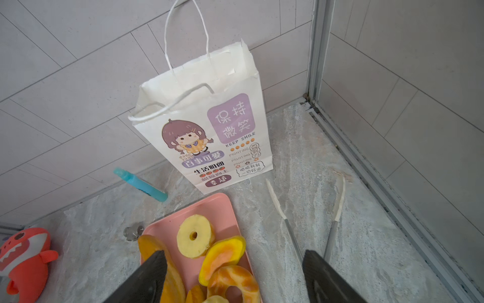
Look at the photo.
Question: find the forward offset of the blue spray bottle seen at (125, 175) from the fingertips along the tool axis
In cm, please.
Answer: The gripper's remaining advance to be level with the blue spray bottle seen at (125, 175) is 29 cm.

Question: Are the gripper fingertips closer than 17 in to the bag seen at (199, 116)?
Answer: yes

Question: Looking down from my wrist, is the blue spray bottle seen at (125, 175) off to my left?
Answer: yes

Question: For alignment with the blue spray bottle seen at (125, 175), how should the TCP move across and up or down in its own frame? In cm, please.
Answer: The alignment correction needed for the blue spray bottle seen at (125, 175) in the tool frame is 25 cm to the left and 11 cm down.

